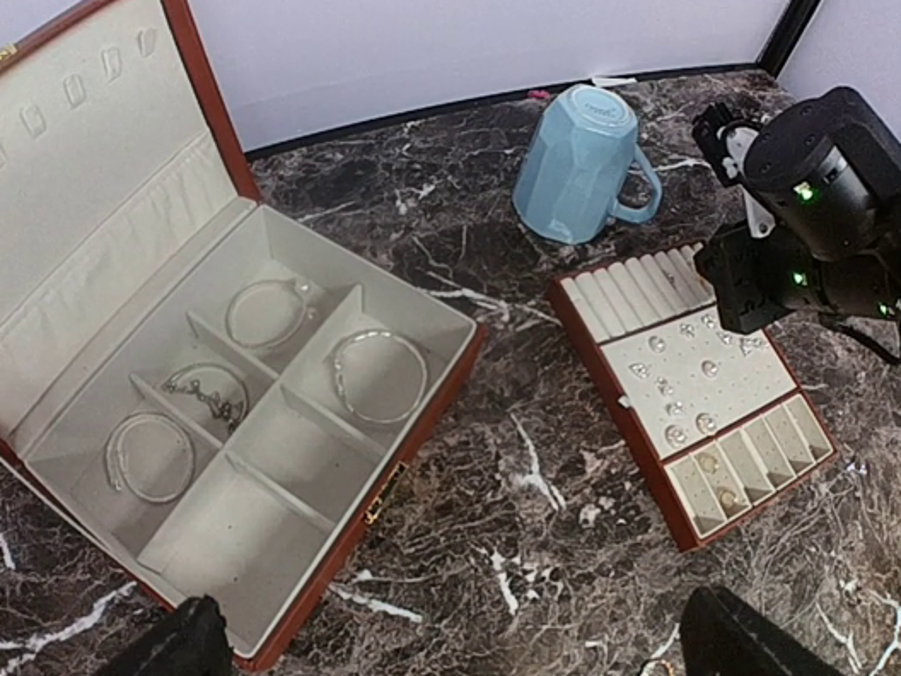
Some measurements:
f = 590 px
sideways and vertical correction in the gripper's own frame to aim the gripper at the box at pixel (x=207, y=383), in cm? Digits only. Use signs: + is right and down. [-15.8, 9.5]
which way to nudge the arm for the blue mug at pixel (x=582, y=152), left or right right
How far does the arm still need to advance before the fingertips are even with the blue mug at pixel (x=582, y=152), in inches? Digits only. 13.7
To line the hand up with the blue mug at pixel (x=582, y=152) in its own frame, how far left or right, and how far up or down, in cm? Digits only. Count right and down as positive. [9.3, -3.5]
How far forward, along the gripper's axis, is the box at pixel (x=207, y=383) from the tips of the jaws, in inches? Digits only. 9.8
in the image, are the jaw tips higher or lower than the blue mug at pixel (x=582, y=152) lower
